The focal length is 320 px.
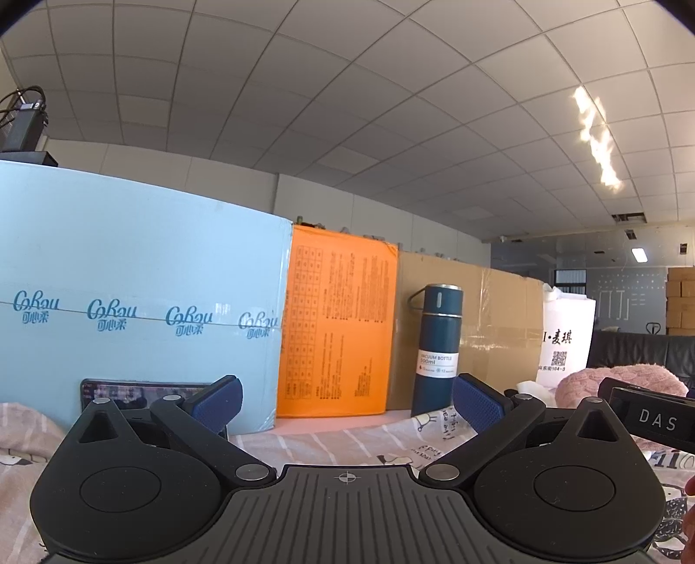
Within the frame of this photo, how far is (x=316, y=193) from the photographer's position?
4100 millimetres

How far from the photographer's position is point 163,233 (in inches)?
11.25

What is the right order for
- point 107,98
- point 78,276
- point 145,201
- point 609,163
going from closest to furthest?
1. point 78,276
2. point 145,201
3. point 107,98
4. point 609,163

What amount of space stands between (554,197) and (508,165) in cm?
101.7

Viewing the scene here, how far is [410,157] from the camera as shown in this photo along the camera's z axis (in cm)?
313.8

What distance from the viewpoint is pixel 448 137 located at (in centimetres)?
264.7

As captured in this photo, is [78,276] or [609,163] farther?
[609,163]

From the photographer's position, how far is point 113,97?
1.902 metres

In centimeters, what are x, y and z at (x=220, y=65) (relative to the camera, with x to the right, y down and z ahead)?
(-93.5, -170.9, 178.9)

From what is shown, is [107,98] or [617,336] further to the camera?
[107,98]

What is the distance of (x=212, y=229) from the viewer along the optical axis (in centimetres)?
32.3

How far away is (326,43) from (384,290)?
1994 millimetres

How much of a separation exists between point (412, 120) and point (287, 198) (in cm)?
198.0

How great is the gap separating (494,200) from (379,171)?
1611mm

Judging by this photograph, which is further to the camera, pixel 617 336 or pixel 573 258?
pixel 573 258

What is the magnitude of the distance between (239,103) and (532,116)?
8.063 ft

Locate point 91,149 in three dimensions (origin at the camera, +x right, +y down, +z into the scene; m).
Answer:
(-3.014, -1.759, 2.603)

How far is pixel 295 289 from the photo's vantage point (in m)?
0.450

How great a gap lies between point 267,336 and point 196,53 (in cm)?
237.8

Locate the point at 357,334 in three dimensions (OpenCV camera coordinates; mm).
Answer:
(14, 54, 486)

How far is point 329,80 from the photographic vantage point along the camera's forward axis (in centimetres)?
202.2

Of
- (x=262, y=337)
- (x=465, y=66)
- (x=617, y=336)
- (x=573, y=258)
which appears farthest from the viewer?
(x=573, y=258)

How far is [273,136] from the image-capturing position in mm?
2923
